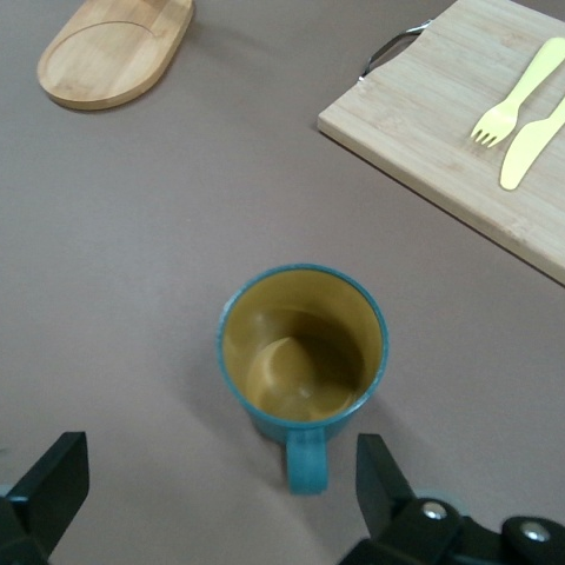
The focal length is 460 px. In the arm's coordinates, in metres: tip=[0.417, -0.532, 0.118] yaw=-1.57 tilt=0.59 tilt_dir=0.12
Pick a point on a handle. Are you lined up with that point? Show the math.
Handle: at (306, 444)
Where the gripper would land: (253, 491)
Offset right in the picture: about 0.032 m
Offset up in the picture: about 0.013 m
Picture right, in the arm's axes = (cos(yaw), sin(yaw)) = (cos(-1.57), sin(-1.57)) = (0.001, -1.000)
Picture up, in the arm's axes = (-sin(yaw), cos(yaw)) = (1.000, 0.001)
Move = offset right * picture right + offset up * picture up = 0.032 * (0.001, -1.000) + 0.013 * (1.000, 0.001) = (0.013, -0.032) m
New position = tip + move = (0.417, -0.532) + (0.013, -0.032) = (0.430, -0.564) m
Length of the move = sqrt(0.013^2 + (-0.032)^2) = 0.035 m
Lined up (within 0.02 m)? 0.035 >= 0.02, so no
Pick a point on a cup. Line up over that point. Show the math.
Cup: at (303, 334)
Where the gripper would land: (253, 491)
Offset right in the picture: about 0.037 m
Offset up in the picture: about 0.098 m
Picture right, in the arm's axes = (cos(yaw), sin(yaw)) = (cos(-1.57), sin(-1.57)) = (0.001, -1.000)
Picture up, in the arm's axes = (-sin(yaw), cos(yaw)) = (1.000, 0.001)
Move = offset right * picture right + offset up * picture up = 0.037 * (0.001, -1.000) + 0.098 * (1.000, 0.001) = (0.098, -0.037) m
New position = tip + move = (0.417, -0.532) + (0.098, -0.037) = (0.515, -0.569) m
Length of the move = sqrt(0.098^2 + (-0.037)^2) = 0.105 m
Lined up already (within 0.02 m)? 0.105 >= 0.02, so no
